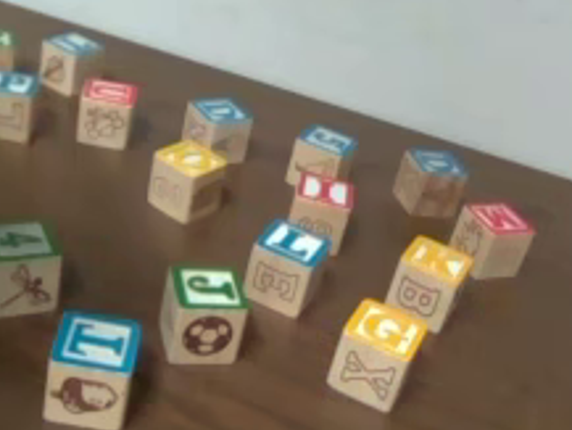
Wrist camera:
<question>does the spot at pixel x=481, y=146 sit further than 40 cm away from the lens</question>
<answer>Yes</answer>
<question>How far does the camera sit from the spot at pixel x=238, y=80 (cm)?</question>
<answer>Approx. 64.0 cm</answer>
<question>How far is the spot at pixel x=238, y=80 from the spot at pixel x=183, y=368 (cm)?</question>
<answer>Approx. 32.3 cm</answer>
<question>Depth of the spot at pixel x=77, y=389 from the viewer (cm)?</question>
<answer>Approx. 31.1 cm</answer>
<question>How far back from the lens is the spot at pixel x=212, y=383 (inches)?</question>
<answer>Approx. 14.1 in</answer>
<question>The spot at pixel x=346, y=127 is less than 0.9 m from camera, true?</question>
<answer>Yes</answer>
